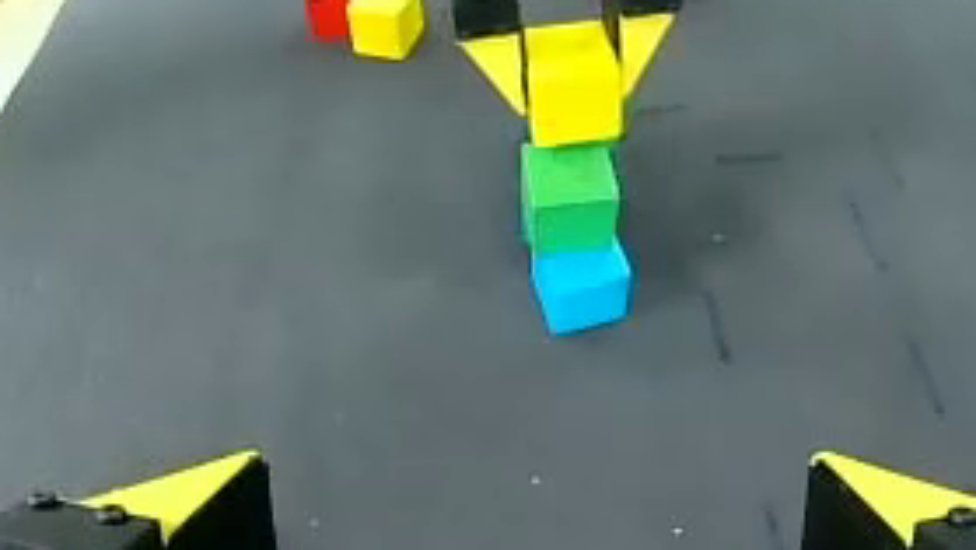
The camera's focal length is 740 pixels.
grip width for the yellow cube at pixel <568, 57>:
1.2 in
